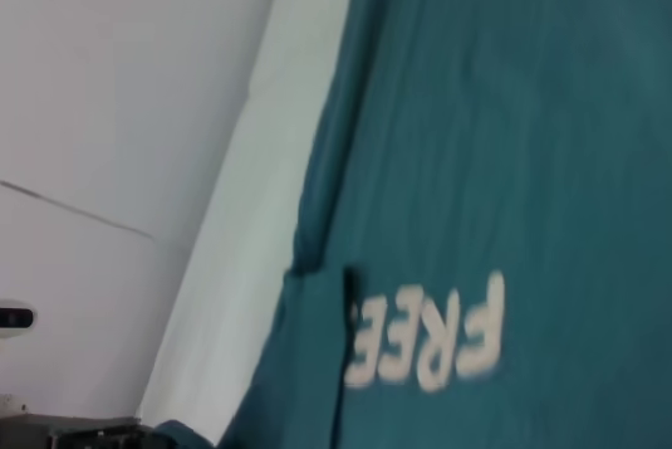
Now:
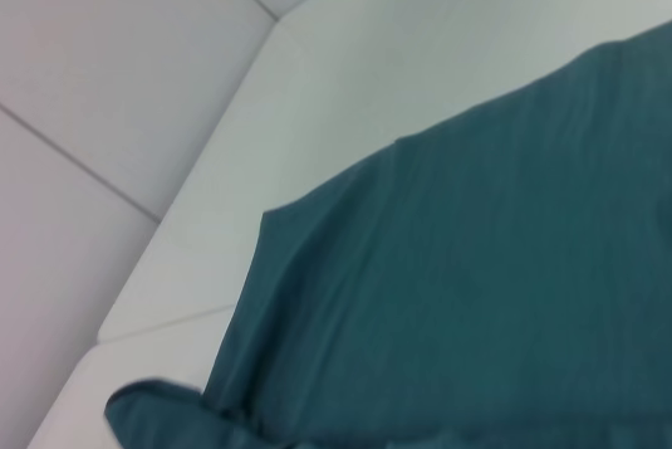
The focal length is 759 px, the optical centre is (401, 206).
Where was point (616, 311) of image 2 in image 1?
out of view
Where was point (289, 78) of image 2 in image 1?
out of view
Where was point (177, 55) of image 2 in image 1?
out of view
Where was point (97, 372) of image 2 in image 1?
[254, 114]
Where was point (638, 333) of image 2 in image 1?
out of view
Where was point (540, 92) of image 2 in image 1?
out of view
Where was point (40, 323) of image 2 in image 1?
[201, 92]
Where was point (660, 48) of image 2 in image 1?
out of view
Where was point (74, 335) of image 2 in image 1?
[231, 99]
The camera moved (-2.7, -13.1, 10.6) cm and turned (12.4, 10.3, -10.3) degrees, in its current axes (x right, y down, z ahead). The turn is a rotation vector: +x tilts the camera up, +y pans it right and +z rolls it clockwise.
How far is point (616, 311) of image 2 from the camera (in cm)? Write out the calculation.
Same point in image 1: out of view, so can't triangulate
Depth ≈ 36.8 cm
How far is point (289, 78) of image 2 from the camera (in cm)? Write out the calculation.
Same point in image 1: out of view, so can't triangulate
Depth ≈ 97.3 cm
